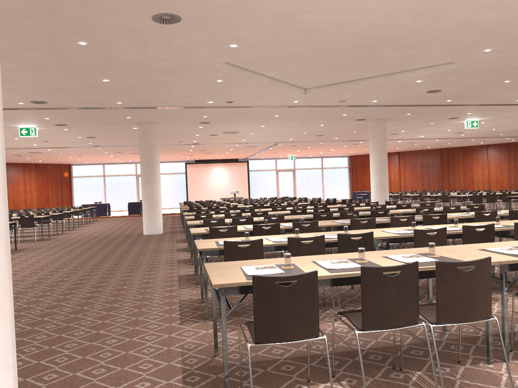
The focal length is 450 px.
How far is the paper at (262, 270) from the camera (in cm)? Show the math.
Edge pixels: (243, 271), (280, 268)
True size: about 29.7 cm
Apparent size = sqrt((280 - 243)^2 + (271 - 268)^2) = 37 px
Depth = focal length * true size / apparent size = 450 * 29.7 / 37 = 361.2 cm
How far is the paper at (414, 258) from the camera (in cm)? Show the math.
Edge pixels: (385, 256), (437, 259)
True size: about 44.8 cm
Apparent size = sqrt((437 - 385)^2 + (259 - 256)^2) = 52 px
Depth = focal length * true size / apparent size = 450 * 44.8 / 52 = 387.7 cm
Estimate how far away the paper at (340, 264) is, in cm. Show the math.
Edge pixels: (315, 261), (360, 266)
True size: about 37.9 cm
Apparent size = sqrt((360 - 315)^2 + (266 - 261)^2) = 45 px
Depth = focal length * true size / apparent size = 450 * 37.9 / 45 = 379.0 cm
